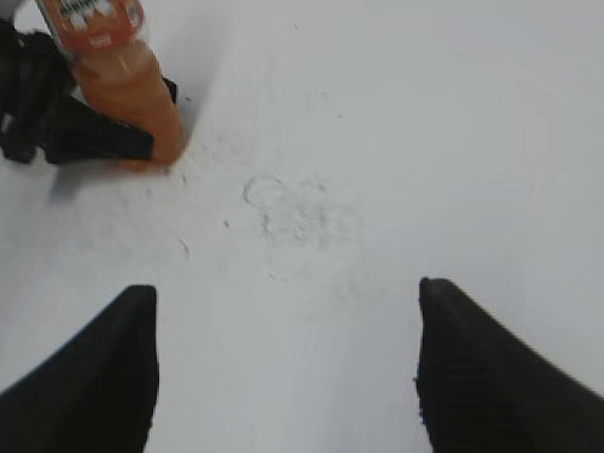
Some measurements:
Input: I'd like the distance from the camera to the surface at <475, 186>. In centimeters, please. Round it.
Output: Somewhere near 43 cm.
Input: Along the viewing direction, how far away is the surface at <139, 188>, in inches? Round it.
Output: 18 in.
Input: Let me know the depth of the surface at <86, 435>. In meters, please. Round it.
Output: I'd estimate 0.08 m.
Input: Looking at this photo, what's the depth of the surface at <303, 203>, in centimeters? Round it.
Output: Its depth is about 44 cm.
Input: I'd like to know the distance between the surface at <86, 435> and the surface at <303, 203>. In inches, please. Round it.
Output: Best guess: 14 in.
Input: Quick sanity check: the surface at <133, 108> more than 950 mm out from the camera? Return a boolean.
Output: False
